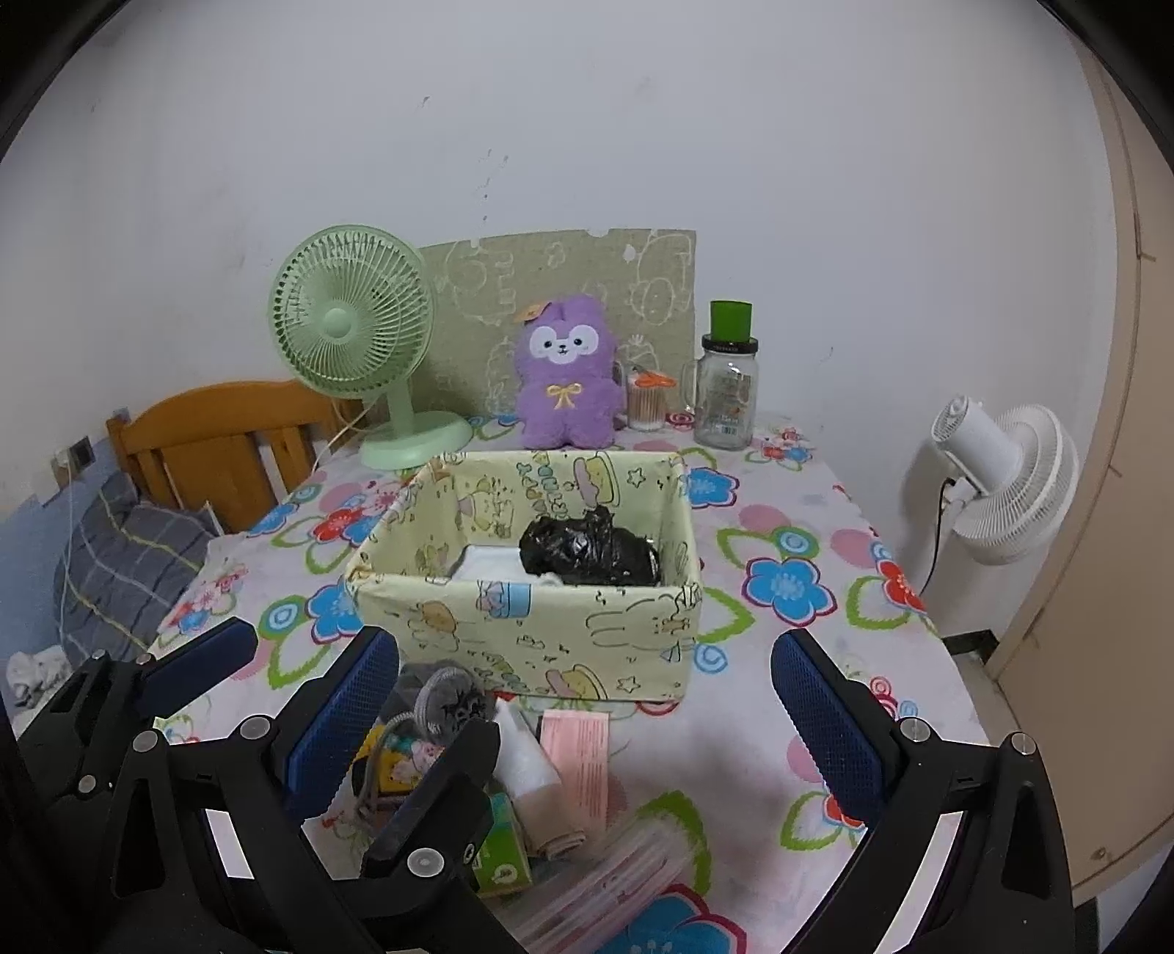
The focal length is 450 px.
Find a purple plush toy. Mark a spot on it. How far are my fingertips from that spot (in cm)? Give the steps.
Where the fingertips would meet: pixel (587, 627), depth: about 12.9 cm
Purple plush toy: pixel (569, 398), depth: about 55.4 cm
Forward = object depth - fingertip depth = 55.4 - 12.9 = 42.5 cm
Right of the fingertips: about -1.9 cm
Down from the fingertips: about -16.6 cm
Straight-line distance = sqrt(forward^2 + right^2 + down^2) = sqrt(42.5^2 + (-1.9)^2 + (-16.6)^2) = 45.7 cm
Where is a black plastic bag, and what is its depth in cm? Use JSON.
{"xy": [588, 551], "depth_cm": 32.0}
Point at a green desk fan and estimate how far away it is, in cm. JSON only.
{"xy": [352, 310], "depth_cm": 41.8}
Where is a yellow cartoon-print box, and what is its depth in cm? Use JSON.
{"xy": [527, 637], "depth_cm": 22.9}
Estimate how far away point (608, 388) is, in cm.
57.0
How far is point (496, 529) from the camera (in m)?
0.375
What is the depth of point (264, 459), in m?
0.784
